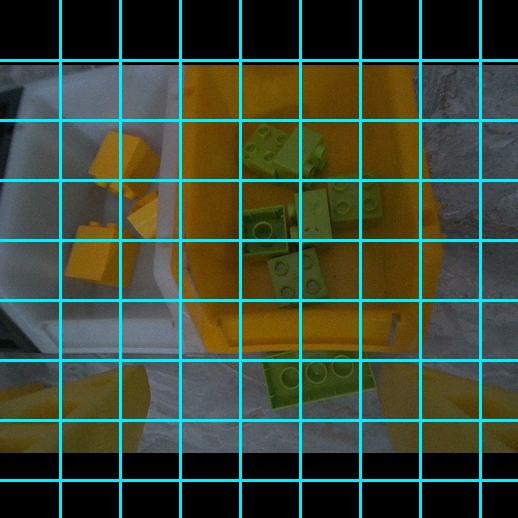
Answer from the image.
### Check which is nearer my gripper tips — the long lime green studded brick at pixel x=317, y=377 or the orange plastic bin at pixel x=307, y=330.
The orange plastic bin.

